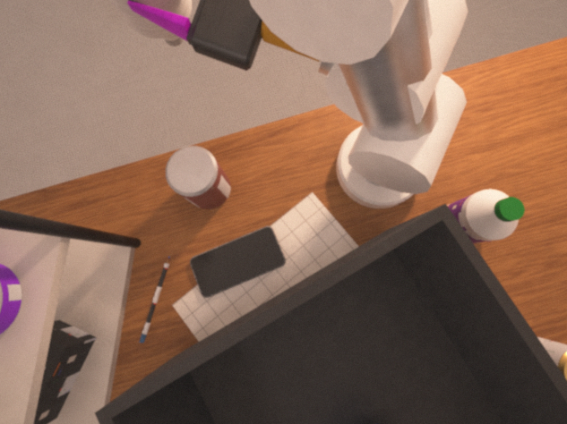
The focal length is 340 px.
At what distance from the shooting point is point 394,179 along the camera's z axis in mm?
437

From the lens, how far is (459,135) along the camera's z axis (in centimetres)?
59.1

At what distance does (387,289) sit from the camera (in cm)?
54.8

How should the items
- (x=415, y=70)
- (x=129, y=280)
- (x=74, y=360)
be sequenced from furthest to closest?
(x=129, y=280)
(x=74, y=360)
(x=415, y=70)

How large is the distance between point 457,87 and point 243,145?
1.112 feet

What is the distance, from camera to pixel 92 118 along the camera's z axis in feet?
4.402

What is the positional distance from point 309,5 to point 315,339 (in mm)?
460

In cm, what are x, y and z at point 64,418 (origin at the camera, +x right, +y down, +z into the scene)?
(-33.0, 31.2, 51.8)

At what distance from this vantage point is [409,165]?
15.00 inches

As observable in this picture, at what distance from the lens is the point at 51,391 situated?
47.3 cm

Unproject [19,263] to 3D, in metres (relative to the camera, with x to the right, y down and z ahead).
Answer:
(-0.299, 0.058, 0.389)

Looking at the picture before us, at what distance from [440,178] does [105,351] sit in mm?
608

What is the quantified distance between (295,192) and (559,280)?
17.43 inches

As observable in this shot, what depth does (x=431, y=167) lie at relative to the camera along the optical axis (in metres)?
0.393

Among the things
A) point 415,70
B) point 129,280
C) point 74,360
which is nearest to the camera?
point 415,70

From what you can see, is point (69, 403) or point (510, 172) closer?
point (69, 403)

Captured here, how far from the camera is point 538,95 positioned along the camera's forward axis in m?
0.599

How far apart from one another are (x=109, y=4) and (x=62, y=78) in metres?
0.371

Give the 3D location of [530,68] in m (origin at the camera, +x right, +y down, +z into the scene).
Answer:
(0.437, -0.254, 0.608)

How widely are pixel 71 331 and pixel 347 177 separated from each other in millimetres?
485

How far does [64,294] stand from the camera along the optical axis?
0.550 metres

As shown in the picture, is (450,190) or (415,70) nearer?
(415,70)
